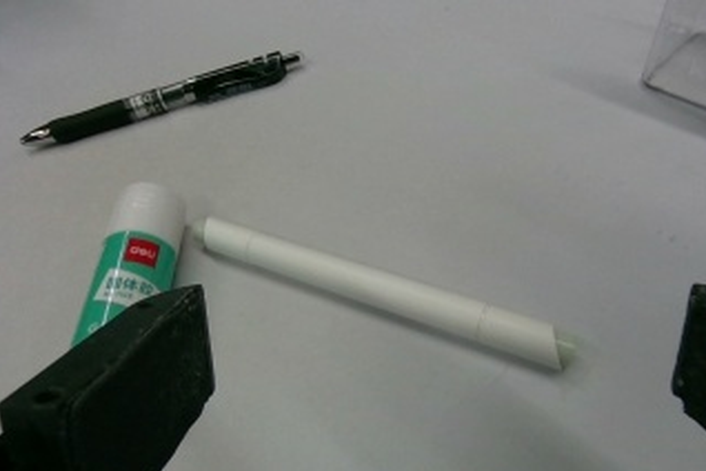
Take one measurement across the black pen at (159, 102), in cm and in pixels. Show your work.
Real size ≈ 14.6 cm
Edge pixels: (24, 143), (300, 60)
Apparent size = √((300 - 24)² + (143 - 60)²) = 288 px
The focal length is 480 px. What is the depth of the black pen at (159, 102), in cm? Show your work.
Distance = focal length × real size / apparent size = 480 × 14.6 / 288 = 24.3 cm
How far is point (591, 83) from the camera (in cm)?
23.3
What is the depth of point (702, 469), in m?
0.131
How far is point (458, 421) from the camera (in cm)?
14.5
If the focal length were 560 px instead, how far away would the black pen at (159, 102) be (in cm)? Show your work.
Distance = focal length × real size / apparent size = 560 × 14.6 / 288 = 28.4 cm
